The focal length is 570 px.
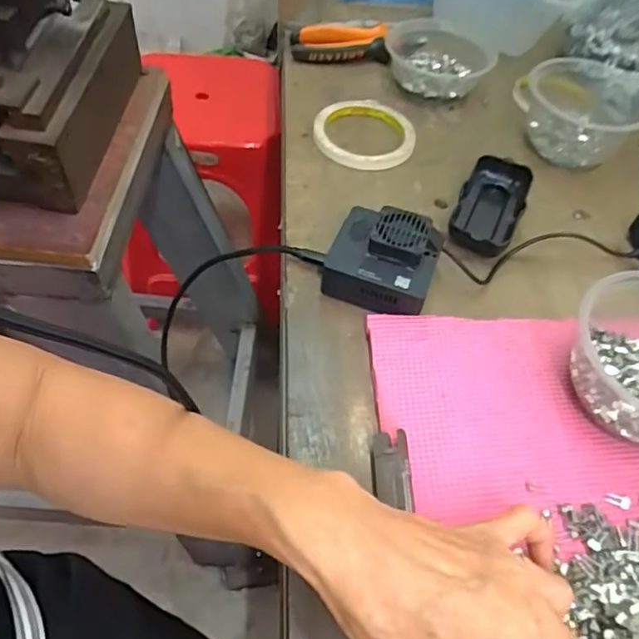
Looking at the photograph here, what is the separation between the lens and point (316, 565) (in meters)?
0.245

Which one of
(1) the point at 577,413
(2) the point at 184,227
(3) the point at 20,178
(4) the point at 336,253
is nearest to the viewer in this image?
(1) the point at 577,413

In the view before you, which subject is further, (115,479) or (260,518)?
(115,479)

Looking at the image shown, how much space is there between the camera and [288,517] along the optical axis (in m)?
0.253

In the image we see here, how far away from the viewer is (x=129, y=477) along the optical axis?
28.6 centimetres

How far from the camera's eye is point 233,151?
923 mm

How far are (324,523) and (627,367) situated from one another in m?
0.250

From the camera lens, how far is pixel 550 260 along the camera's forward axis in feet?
1.533

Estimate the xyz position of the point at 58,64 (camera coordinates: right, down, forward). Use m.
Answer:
(-0.218, -0.213, 0.474)

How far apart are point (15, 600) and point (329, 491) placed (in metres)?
0.275

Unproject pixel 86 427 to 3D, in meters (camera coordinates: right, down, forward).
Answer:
(-0.119, 0.055, 0.296)

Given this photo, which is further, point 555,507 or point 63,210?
point 63,210

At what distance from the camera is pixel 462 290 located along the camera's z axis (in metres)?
0.443

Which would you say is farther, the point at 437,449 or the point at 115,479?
the point at 437,449

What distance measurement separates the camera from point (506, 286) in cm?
45.7

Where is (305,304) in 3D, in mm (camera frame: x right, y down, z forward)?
(-10, -11, 430)

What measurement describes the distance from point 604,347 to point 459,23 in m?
0.462

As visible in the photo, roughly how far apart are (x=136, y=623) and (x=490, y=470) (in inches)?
13.61

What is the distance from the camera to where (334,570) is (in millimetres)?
243

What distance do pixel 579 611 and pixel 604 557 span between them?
0.118 ft

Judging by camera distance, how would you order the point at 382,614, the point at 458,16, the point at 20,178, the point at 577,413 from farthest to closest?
the point at 458,16 > the point at 20,178 > the point at 577,413 > the point at 382,614

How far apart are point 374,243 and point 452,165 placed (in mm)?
162

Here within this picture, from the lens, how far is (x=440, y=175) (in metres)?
0.519
